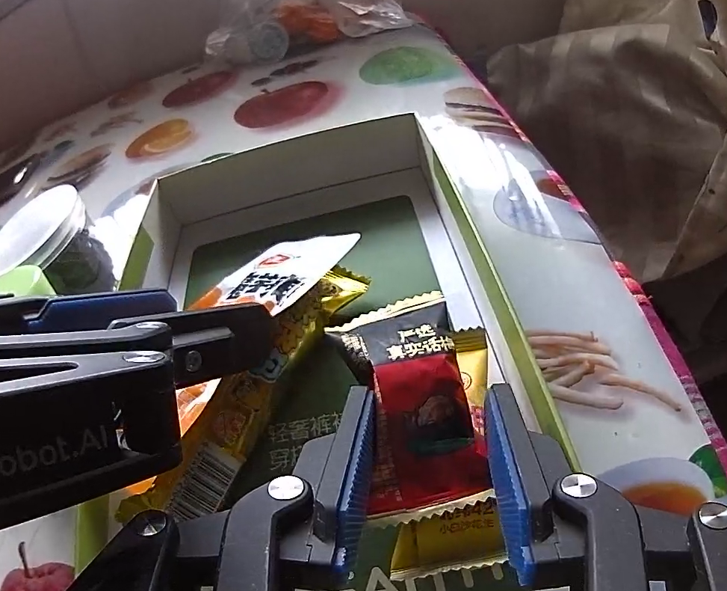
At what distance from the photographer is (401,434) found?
4.54 inches

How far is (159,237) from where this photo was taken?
22.3 centimetres

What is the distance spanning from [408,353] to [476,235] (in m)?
0.054

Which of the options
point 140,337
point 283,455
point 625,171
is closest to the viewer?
point 140,337

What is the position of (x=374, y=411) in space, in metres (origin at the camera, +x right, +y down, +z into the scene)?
(0.002, 0.030, 0.116)

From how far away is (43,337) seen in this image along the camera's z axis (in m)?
0.076

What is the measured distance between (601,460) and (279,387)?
0.110 m

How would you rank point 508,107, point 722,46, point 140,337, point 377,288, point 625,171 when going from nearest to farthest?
1. point 140,337
2. point 377,288
3. point 722,46
4. point 625,171
5. point 508,107

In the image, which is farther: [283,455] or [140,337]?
[283,455]

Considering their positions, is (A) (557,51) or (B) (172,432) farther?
(A) (557,51)

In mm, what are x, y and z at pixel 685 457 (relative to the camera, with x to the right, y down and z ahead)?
(104, 55, 118)

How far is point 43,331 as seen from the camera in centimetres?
11.9

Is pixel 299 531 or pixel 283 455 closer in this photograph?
pixel 299 531

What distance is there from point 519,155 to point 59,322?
238 millimetres

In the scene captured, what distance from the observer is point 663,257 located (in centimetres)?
41.4

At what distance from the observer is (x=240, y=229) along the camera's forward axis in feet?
0.788

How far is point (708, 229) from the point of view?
372 millimetres

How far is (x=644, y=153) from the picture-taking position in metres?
0.416

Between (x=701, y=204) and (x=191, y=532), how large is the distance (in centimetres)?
49.9

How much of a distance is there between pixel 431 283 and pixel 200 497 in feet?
0.399

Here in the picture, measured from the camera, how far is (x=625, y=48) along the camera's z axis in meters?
0.395

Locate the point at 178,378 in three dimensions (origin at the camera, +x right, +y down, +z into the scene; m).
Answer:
(-0.044, 0.019, 0.101)

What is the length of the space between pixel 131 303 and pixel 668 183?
49.6 centimetres
